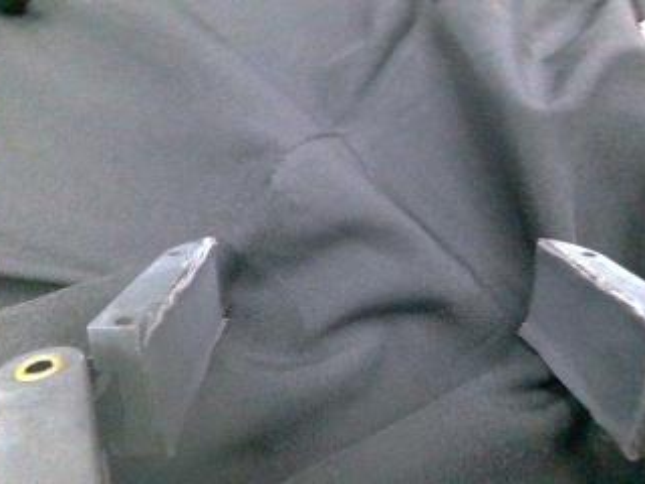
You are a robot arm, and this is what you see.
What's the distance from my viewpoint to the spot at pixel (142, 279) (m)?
0.081 meters
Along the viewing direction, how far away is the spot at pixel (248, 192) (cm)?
14.2 centimeters
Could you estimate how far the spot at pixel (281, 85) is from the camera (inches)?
6.6 inches
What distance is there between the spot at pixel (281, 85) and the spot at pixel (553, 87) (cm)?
10.2 centimeters
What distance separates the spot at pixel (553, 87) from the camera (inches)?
6.3 inches
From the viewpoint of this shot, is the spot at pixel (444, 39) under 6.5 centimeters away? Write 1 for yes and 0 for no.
0
